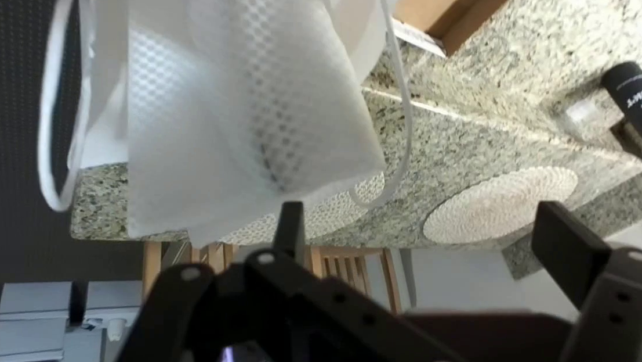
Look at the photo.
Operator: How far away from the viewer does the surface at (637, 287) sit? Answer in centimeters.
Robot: 9 centimeters
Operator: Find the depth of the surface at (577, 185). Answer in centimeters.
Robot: 102 centimeters
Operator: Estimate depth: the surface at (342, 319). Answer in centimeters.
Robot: 8 centimeters
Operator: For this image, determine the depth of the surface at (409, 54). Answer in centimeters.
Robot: 66 centimeters
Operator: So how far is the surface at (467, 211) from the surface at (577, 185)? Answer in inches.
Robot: 11 inches
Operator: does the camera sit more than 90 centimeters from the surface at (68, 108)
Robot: Yep
